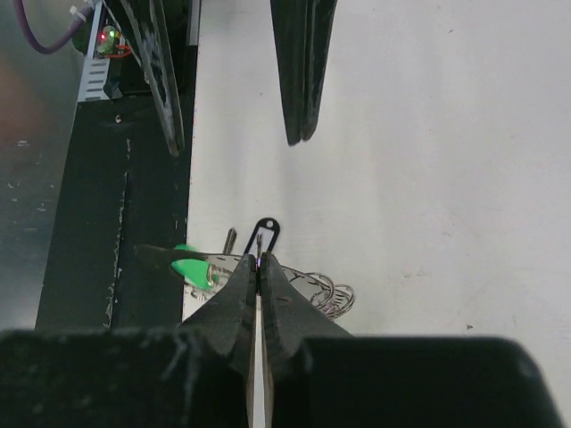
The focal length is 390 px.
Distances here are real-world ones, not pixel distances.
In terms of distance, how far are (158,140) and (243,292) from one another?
0.32 m

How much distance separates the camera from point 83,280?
33.1cm

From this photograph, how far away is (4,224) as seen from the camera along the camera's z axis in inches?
13.83

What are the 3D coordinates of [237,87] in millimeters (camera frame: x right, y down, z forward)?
(-50, -131, 399)

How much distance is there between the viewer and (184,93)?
399 mm

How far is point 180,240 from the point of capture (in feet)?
1.13

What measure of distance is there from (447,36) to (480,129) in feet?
0.38

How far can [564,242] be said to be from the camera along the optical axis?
1.106 feet

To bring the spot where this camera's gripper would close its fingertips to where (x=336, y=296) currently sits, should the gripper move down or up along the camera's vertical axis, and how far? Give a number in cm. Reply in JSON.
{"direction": "down", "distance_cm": 4.9}

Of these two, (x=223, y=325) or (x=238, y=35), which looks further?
(x=238, y=35)

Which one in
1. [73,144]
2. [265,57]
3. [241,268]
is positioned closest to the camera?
[241,268]

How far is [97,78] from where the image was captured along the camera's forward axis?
0.41 m

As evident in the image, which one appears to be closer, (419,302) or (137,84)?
(419,302)

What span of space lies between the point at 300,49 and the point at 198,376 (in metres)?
0.11

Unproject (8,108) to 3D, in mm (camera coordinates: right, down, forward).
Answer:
(-300, -115, 397)

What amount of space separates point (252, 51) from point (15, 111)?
10.36 inches

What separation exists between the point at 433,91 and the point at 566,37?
155mm

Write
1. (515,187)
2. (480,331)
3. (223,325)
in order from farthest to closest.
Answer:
(515,187)
(480,331)
(223,325)

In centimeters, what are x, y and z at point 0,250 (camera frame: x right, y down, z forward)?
(-26.8, 3.4, 34.2)

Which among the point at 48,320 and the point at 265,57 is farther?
the point at 265,57

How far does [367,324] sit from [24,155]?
37.0 centimetres

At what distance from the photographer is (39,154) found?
37.7 centimetres

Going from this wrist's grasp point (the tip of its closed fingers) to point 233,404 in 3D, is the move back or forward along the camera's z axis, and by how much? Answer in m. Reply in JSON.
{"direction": "back", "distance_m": 0.094}

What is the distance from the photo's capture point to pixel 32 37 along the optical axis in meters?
0.43

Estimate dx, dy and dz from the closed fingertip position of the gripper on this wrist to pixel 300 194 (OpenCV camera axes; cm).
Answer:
(2.3, -3.7, 20.7)

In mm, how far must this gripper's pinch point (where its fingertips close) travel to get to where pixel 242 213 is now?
205

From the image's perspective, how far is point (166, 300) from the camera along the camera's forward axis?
0.32m
